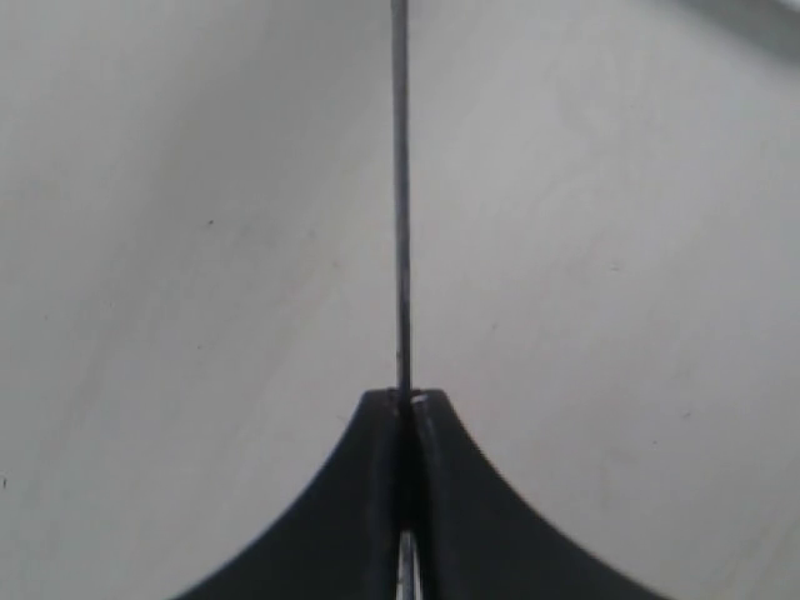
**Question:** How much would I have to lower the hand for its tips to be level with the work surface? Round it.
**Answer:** The drop is 15 cm.

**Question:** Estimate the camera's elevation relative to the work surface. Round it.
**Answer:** The camera is at 26 cm.

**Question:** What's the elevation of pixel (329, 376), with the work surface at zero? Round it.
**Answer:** It's 0 cm up.

